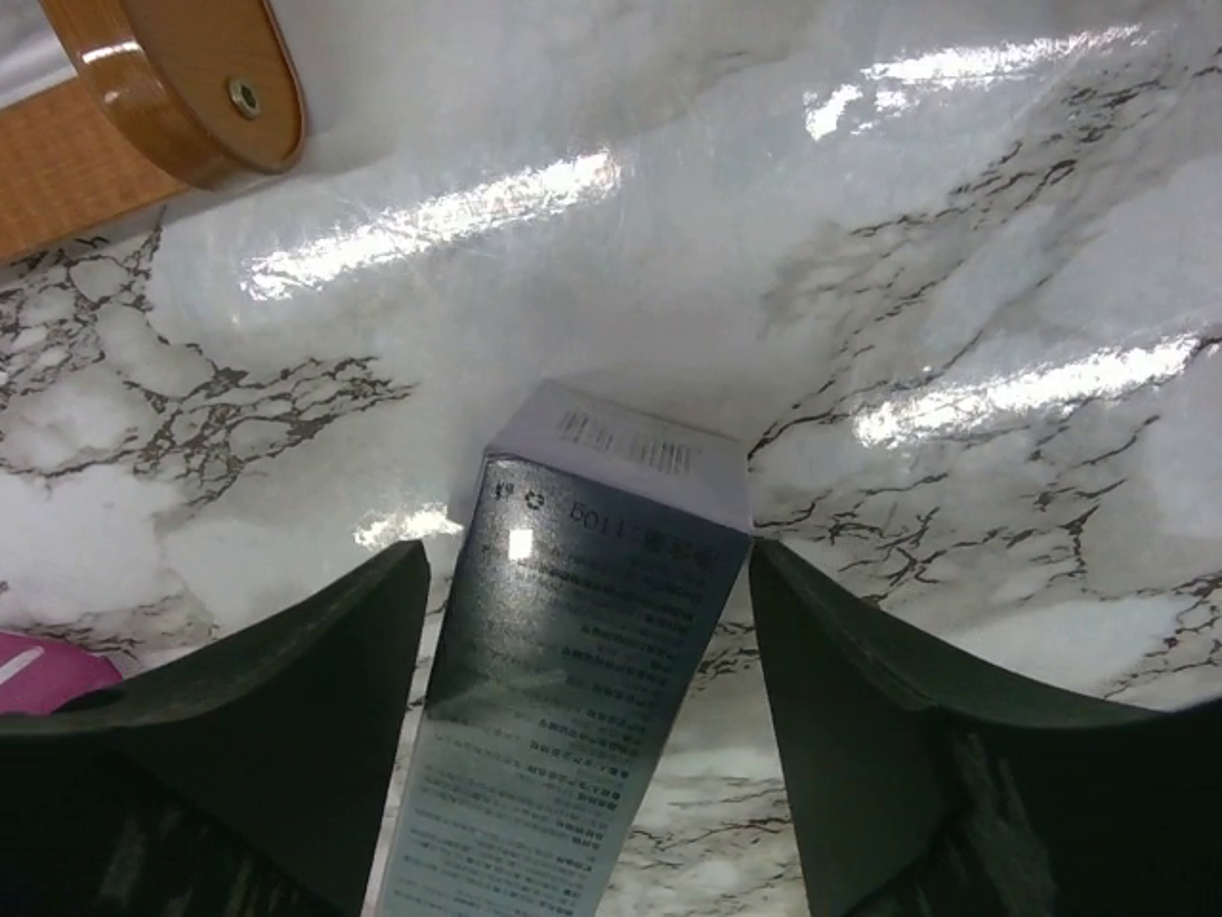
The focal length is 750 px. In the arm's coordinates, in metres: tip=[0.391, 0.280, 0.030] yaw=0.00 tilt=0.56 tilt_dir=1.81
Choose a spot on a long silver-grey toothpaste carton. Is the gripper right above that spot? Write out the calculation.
Long silver-grey toothpaste carton: pixel (608, 539)
Spot straight below the gripper: (585, 561)
Error right in the image ≈ 0.010 m
Error up in the image ≈ 0.018 m
Image right, in the arm's axes = (cos(yaw), sin(yaw)) = (cos(0.00), sin(0.00)) = (1.000, 0.000)
Image up, in the arm's axes = (-sin(yaw), cos(yaw)) = (0.000, 1.000)
Move = error right × image right + error up × image up = 0.010 × (1.000, 0.000) + 0.018 × (0.000, 1.000) = (0.010, 0.018) m
Target = tip + move = (0.391, 0.280) + (0.010, 0.018) = (0.401, 0.298) m
Length of the move = √(0.010² + 0.018²) = 0.021 m
Lined up (within 0.02 m)? 0.021 ≥ 0.02, so no
